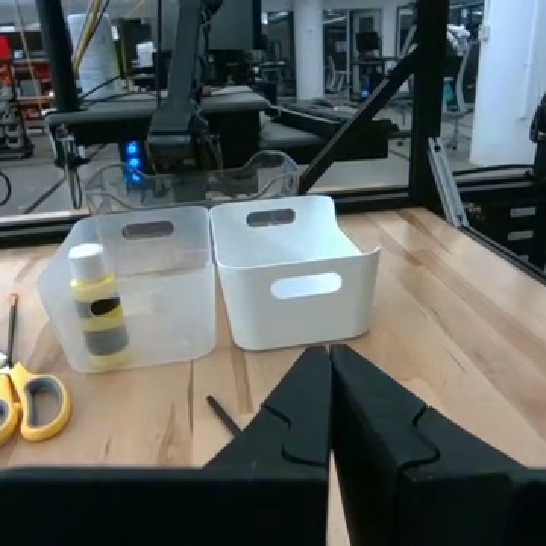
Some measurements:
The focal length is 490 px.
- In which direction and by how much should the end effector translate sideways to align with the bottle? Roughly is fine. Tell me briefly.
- Around 16 centimetres to the left.
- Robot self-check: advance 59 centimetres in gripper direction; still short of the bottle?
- No.
